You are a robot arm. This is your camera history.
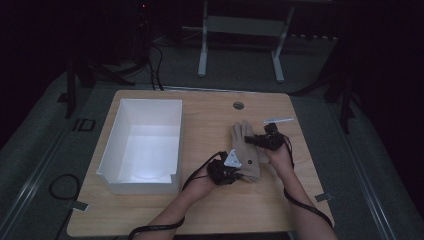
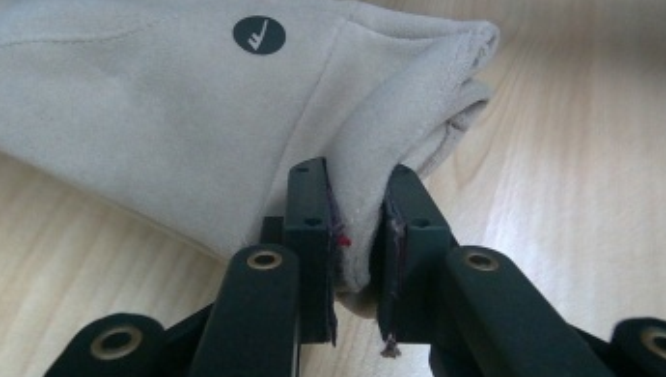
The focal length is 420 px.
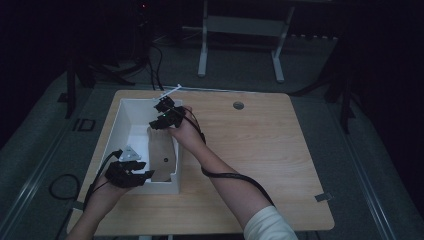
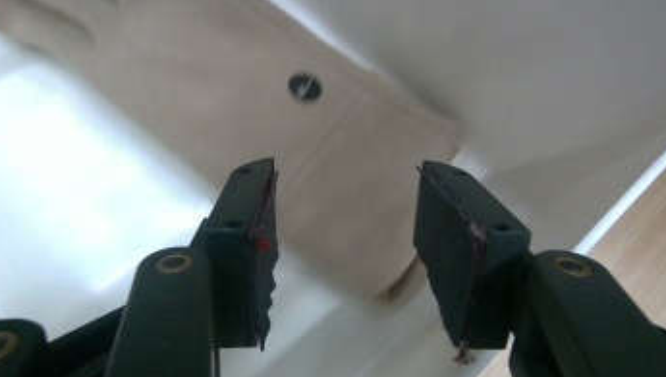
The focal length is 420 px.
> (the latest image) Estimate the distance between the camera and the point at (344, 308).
180 mm
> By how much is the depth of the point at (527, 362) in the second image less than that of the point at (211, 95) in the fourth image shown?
153 mm
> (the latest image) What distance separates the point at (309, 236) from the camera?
186 mm
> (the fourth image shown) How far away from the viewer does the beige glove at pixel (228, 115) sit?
203 mm
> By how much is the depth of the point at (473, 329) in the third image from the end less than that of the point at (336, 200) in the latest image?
132 mm
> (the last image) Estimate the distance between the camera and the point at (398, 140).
206 mm
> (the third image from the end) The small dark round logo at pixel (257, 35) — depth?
152 mm
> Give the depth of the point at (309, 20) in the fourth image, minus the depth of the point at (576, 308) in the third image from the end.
80 mm
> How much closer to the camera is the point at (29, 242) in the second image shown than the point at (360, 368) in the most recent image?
27 mm
